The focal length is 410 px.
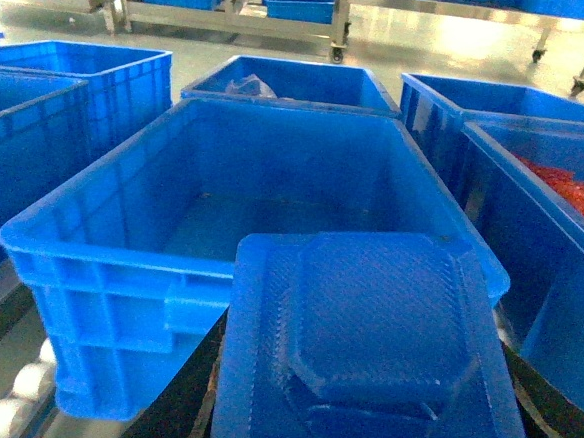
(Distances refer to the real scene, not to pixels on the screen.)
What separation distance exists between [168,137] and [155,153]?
47 millimetres

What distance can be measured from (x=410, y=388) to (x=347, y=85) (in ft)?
3.368

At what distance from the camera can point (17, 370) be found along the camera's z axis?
0.376 metres

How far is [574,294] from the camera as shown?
12.62 inches

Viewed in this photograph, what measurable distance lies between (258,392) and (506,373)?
41mm

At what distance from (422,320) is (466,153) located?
1.934 ft

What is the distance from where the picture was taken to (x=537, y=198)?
38.6 centimetres

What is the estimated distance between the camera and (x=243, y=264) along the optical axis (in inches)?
2.90

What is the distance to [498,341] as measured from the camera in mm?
67

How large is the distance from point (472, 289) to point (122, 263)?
204 mm

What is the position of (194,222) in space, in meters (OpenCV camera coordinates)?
(-0.140, 0.005, 0.590)

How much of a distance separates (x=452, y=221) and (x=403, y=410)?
0.946ft

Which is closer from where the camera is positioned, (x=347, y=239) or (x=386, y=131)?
(x=347, y=239)

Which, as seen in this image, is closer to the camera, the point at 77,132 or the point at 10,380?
the point at 10,380

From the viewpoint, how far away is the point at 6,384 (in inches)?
14.24

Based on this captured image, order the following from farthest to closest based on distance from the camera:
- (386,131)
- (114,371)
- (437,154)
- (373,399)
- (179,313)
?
1. (437,154)
2. (386,131)
3. (114,371)
4. (179,313)
5. (373,399)

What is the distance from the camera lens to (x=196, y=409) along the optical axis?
61 mm

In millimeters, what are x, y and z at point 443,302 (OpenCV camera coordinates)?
(26, 14, 69)

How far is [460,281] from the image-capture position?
0.233ft

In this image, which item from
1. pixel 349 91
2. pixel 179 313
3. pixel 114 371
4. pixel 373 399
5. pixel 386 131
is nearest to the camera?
pixel 373 399

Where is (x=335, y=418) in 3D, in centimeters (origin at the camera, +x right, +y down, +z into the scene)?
(0.7, 3.0, 6.0)

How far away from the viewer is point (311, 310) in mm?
67

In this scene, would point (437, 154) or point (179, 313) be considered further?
point (437, 154)
